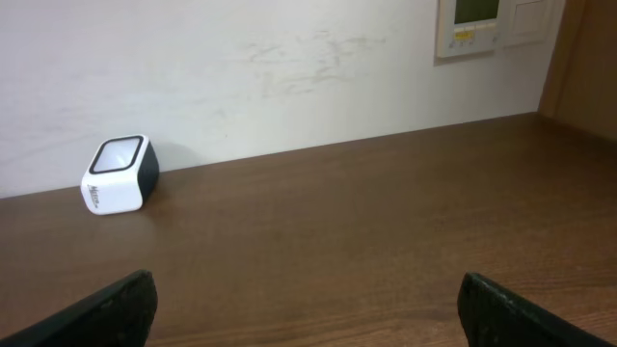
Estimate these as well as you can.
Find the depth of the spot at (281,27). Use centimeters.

53.3 cm.

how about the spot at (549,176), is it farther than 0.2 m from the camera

Yes.

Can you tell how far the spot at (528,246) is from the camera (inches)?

13.2 in.

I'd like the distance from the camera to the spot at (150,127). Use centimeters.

58.2 cm.

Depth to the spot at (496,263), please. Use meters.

0.318 m.

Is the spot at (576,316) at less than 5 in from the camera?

No.

